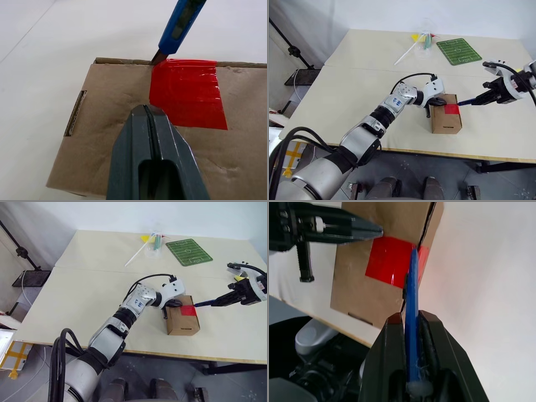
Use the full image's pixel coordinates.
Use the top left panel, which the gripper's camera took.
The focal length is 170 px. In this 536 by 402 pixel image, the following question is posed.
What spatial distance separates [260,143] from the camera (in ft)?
0.300

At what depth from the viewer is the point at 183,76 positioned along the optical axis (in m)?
0.122

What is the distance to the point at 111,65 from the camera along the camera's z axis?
0.439 feet

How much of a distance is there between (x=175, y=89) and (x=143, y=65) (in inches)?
1.28

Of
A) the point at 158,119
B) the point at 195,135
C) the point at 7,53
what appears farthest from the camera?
the point at 7,53

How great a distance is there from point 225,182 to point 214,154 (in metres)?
0.014

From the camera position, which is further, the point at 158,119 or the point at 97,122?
the point at 97,122

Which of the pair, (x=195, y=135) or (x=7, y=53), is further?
(x=7, y=53)

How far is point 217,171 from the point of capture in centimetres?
8.5

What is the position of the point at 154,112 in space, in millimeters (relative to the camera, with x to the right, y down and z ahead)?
(10, 6, 78)

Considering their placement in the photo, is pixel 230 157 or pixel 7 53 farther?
pixel 7 53

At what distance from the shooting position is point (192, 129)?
0.329 ft

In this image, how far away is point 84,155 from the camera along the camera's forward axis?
0.298 feet

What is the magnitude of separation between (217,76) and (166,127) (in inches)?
3.02

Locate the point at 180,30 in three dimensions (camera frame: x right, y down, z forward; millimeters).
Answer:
(30, -44, 102)

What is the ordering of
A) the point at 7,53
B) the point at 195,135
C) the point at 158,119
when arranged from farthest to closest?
the point at 7,53 → the point at 195,135 → the point at 158,119

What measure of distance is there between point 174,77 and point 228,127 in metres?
0.048

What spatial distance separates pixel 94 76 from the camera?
0.129 metres

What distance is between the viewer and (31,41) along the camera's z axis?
23.9 cm

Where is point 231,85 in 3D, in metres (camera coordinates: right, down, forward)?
(0.070, -0.011, 0.116)

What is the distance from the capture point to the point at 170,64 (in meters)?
0.127

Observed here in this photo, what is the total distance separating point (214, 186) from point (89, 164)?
0.064 meters
